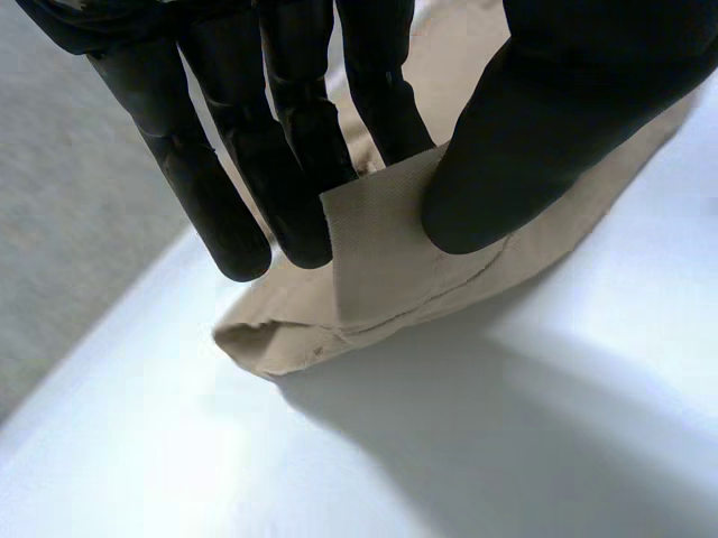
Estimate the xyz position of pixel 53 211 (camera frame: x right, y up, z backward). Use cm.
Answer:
(-42.8, 8.6, -60.9)

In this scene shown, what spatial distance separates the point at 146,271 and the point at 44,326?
15.8cm

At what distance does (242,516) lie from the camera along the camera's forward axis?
22.7 cm

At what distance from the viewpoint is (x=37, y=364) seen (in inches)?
25.29

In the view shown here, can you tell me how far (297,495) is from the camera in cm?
21.8

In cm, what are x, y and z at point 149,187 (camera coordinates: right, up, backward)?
(-31.9, 12.9, -66.5)

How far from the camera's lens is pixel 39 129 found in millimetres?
581

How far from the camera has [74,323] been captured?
0.65 metres

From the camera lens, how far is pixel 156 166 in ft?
2.18

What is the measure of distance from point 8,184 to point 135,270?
0.19 m

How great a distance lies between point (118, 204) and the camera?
649mm

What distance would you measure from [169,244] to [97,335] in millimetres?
171

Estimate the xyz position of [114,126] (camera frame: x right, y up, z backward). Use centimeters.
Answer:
(-35.0, 21.0, -62.4)

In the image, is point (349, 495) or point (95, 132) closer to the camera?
point (349, 495)

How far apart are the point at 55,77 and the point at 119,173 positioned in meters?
0.14

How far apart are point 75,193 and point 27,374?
0.908 ft

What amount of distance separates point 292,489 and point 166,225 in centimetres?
57.1

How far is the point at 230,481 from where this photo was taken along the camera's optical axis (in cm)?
24.7

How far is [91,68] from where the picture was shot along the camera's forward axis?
1.950ft
